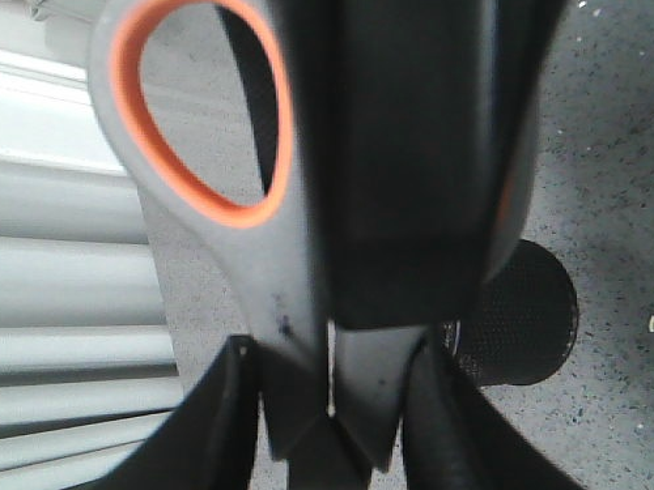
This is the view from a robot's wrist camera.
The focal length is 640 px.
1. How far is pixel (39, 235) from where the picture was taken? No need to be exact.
76 cm
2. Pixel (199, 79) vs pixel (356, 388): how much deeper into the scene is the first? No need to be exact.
62 cm
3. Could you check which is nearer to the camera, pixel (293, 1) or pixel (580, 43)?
pixel (293, 1)
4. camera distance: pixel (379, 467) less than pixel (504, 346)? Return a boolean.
true
